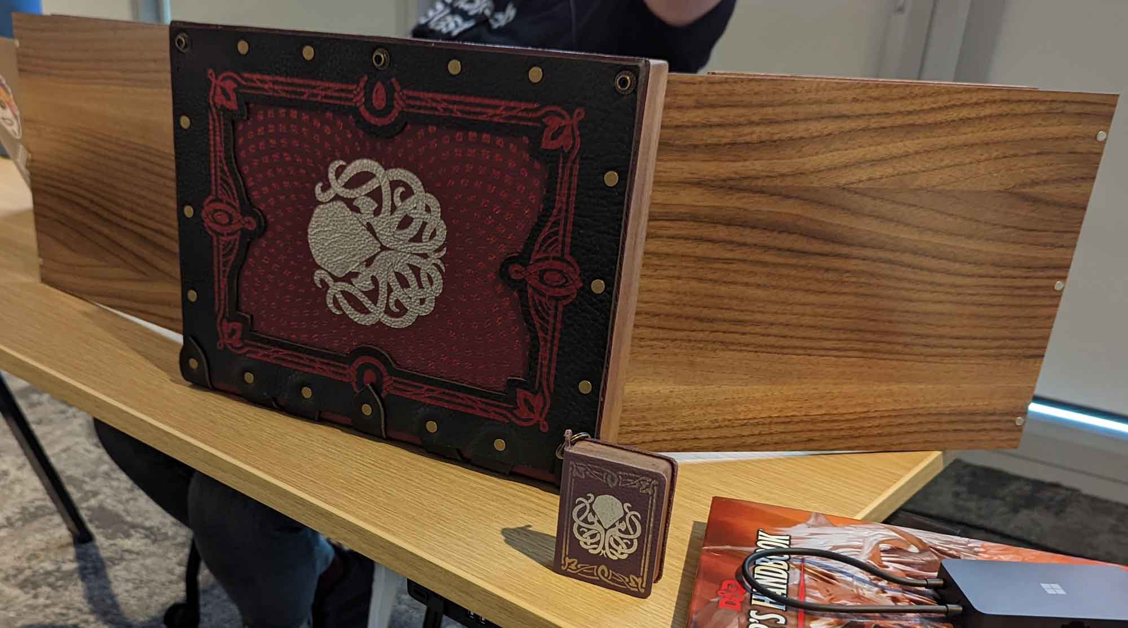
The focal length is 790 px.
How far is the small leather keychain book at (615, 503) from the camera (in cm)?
47.9
